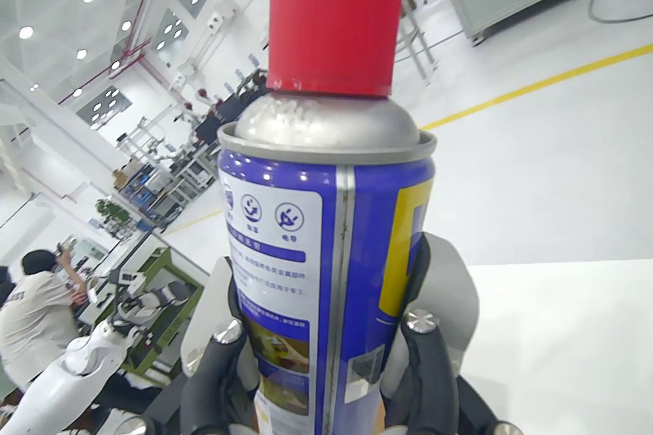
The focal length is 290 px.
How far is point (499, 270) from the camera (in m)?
0.503
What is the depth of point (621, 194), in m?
1.077
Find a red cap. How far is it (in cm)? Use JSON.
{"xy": [335, 10], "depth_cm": 6.2}
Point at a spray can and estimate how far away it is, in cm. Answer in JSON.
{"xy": [327, 170], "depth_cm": 6.7}
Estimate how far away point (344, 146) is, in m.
0.067
